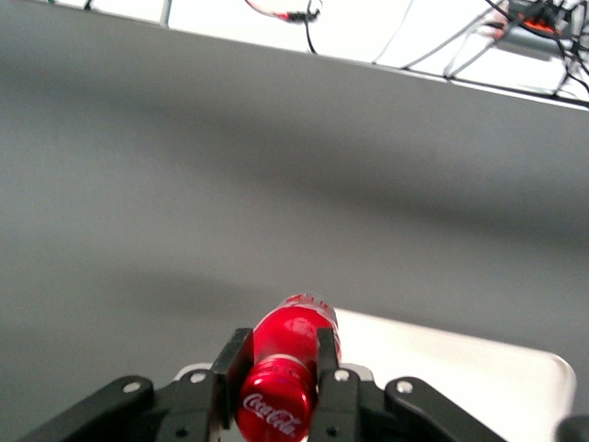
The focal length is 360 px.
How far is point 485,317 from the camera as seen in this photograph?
1.683 ft

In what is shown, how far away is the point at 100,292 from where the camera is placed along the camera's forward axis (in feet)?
1.724

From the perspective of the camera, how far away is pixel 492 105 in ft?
1.686

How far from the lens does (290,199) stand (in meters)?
0.520

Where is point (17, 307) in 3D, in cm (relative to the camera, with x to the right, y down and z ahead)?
(-40.2, 12.7, 52.8)

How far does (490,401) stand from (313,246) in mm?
339

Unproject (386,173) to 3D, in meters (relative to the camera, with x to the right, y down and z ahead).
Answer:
(0.131, -0.068, 0.517)

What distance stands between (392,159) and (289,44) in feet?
0.739

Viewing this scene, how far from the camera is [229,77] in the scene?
0.521 meters

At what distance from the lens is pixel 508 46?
51.6 cm

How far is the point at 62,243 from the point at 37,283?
7.0 centimetres

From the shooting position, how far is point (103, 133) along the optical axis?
0.525 metres

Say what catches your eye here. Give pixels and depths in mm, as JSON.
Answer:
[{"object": "red cap", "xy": [275, 411], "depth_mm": 117}]

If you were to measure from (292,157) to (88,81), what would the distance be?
314 millimetres

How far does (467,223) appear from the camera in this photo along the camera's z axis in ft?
1.688
